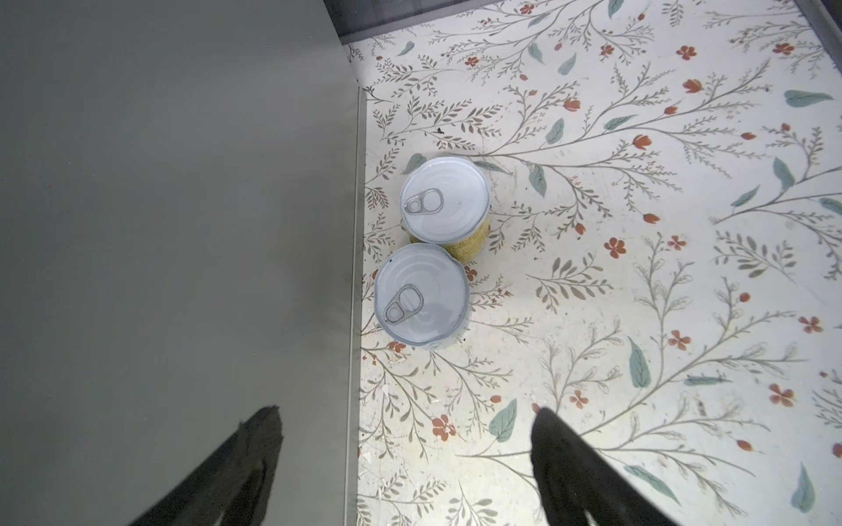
How far is the yellow-sided can @ (444, 200) from my fingertips? Roughly is fine. Spell it out.
eighteen centimetres

